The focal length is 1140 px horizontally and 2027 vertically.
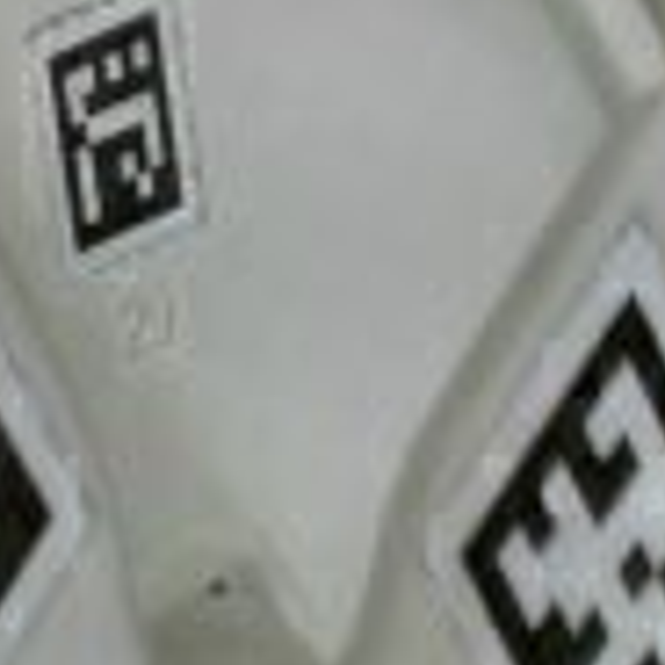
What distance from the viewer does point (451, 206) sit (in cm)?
21.1

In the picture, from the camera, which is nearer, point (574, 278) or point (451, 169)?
point (574, 278)

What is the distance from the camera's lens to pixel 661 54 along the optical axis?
0.653 feet

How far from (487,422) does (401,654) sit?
0.045ft

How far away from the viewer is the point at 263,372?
0.21m

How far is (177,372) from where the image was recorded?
20.6cm

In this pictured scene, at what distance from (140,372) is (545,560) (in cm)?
11.7

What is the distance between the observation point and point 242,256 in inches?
8.17

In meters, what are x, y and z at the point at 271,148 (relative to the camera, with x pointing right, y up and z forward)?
(-0.011, 0.019, 0.208)

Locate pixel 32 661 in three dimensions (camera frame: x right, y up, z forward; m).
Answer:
(-0.026, -0.016, 0.097)

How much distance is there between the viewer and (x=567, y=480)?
0.336 feet

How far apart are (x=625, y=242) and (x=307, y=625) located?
4.39 inches

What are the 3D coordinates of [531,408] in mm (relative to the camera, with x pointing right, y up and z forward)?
(17, -4, 102)

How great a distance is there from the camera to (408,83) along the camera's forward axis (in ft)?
0.69

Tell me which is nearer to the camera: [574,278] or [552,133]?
[574,278]

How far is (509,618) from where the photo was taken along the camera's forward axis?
0.10m

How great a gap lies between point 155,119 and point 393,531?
0.376ft

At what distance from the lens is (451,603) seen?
10.1 cm

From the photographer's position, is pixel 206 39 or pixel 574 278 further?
pixel 206 39
